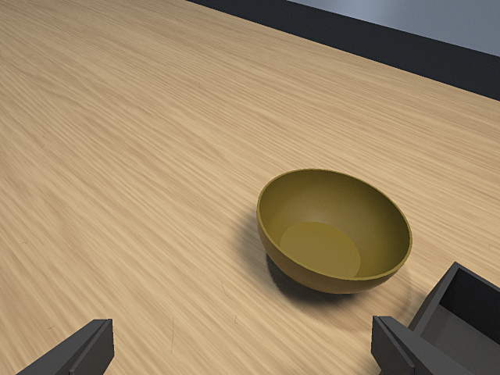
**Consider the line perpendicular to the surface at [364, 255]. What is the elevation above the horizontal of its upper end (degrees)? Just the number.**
50

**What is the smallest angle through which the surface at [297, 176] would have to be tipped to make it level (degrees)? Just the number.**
85

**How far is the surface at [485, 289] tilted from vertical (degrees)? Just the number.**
1

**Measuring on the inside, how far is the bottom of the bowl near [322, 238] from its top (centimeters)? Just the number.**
3.2

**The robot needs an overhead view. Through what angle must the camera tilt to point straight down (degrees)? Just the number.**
50

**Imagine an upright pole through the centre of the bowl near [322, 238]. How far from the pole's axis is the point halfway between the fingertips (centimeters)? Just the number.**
9.3

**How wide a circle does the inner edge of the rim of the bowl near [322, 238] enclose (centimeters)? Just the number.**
8.5

